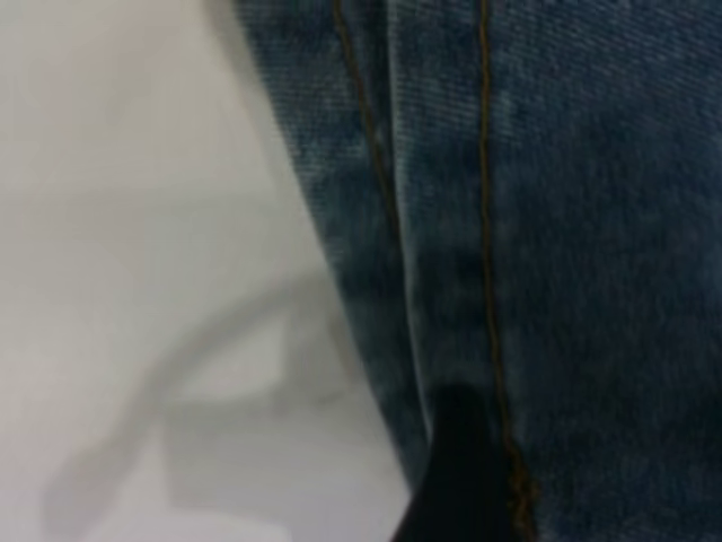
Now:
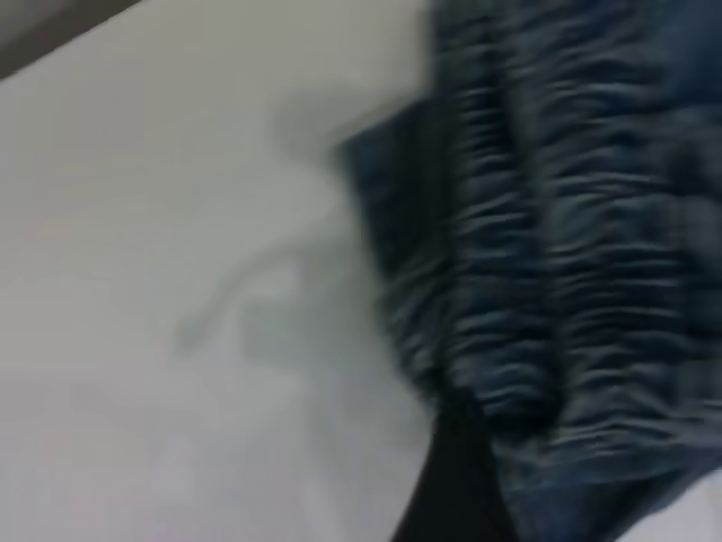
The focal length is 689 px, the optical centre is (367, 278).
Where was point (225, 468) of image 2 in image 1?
out of view
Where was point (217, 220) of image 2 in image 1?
out of view
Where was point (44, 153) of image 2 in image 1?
out of view
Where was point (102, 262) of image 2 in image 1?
out of view
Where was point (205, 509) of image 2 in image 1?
out of view
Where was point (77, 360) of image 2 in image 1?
out of view
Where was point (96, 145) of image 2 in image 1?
out of view
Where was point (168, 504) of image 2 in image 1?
out of view
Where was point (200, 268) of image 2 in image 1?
out of view
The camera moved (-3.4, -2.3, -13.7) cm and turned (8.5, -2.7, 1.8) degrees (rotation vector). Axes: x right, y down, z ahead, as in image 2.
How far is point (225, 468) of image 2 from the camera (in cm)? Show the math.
Match in image 1: out of view, so can't triangulate
Depth by eye ≈ 28.3 cm
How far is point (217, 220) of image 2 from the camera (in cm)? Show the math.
Match in image 1: out of view, so can't triangulate
Depth by eye ≈ 28.0 cm
